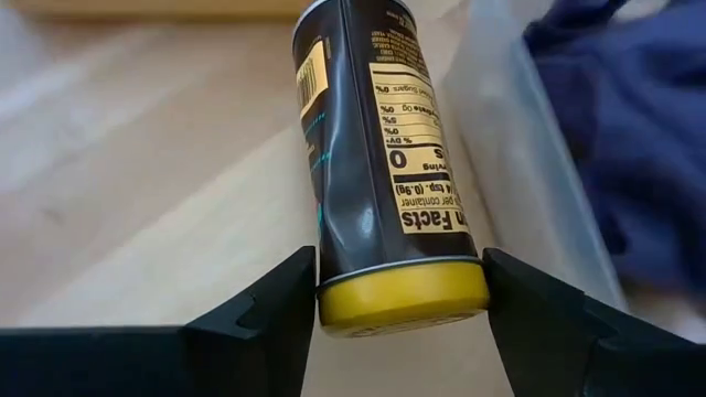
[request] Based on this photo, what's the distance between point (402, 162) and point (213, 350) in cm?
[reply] Around 6.3 cm.
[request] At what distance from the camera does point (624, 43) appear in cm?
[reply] Around 14.3 cm.
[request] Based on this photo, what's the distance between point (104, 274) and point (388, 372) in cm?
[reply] Around 13.0 cm.
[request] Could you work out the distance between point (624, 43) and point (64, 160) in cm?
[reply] Around 24.7 cm.
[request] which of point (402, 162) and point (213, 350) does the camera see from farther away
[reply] Point (402, 162).
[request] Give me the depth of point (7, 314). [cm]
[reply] Around 14.3 cm.
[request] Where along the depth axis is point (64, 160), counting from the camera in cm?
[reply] Around 16.2 cm.
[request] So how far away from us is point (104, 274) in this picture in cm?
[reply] Around 15.1 cm.
